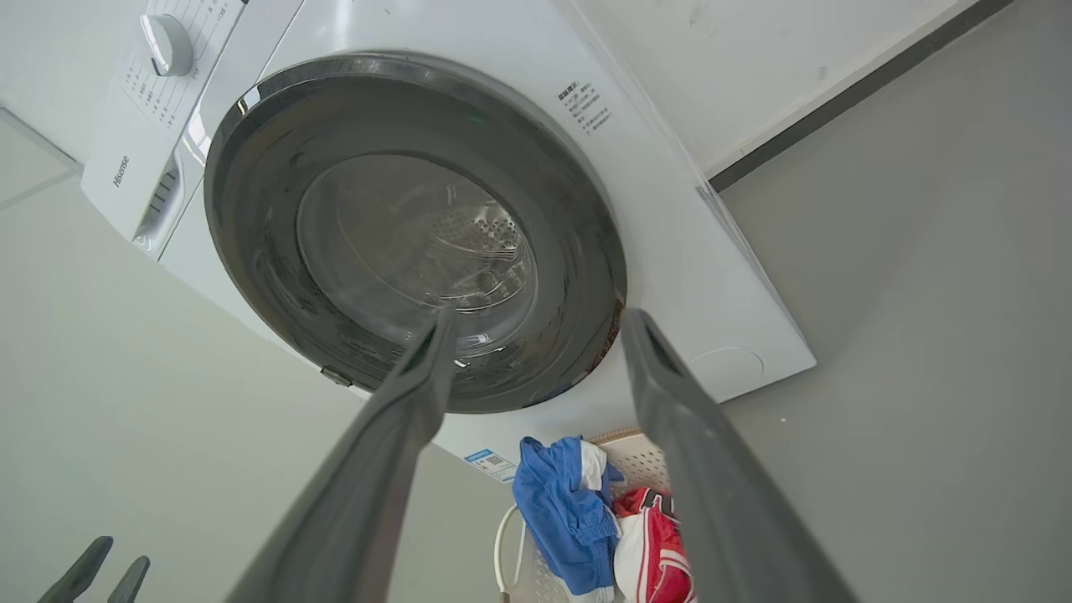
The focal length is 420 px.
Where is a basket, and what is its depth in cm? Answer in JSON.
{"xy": [634, 455], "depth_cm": 57.8}
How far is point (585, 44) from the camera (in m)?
0.34
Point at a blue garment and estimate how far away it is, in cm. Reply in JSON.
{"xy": [564, 509], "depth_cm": 57.5}
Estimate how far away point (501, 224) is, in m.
0.51
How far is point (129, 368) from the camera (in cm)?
100.7
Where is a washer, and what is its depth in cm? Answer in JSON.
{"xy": [378, 160], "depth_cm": 44.1}
